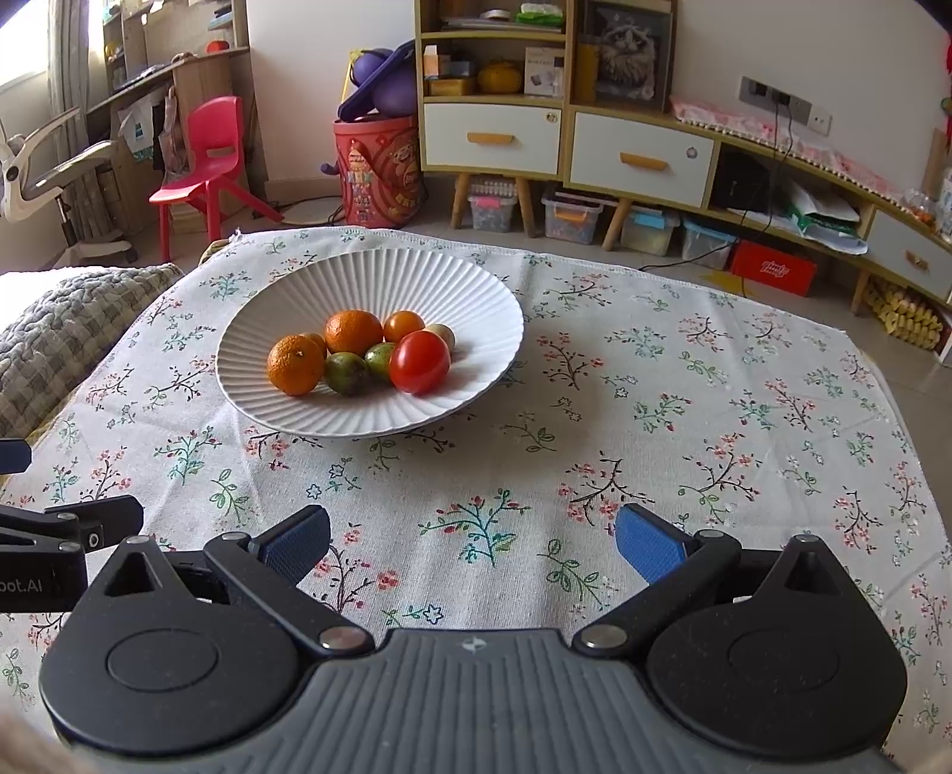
With respect to the orange @ (296, 361), is the white ribbed plate @ (444, 289) on the right or the left as seen in the photo? Answer in JSON. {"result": "right"}
So if the green fruit @ (345, 369) were to go to where the white ribbed plate @ (444, 289) is, what's that move in the camera's left/right, up/down and forward/back? Answer in inches. Round it. Count right and down and forward as positive. Answer in JSON. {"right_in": 2, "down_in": -3, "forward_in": 3}
Is the red tomato @ (421, 356) too wide for the fingers, given they open to 2.7 in? Answer in JSON. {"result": false}
